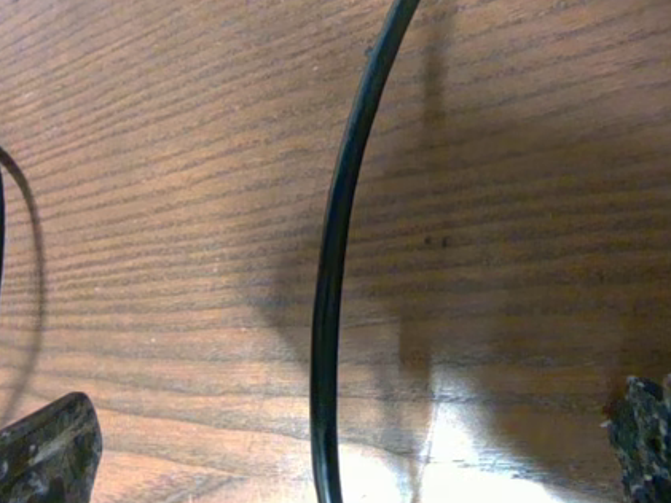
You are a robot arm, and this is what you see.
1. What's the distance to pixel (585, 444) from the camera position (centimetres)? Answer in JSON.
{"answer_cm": 9.9}
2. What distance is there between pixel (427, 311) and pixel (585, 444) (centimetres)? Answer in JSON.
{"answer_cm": 4.0}
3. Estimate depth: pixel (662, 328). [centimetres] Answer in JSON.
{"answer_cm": 9.3}
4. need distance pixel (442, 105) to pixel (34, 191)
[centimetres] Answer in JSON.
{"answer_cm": 14.5}
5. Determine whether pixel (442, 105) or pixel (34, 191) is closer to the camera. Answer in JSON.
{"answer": "pixel (442, 105)"}
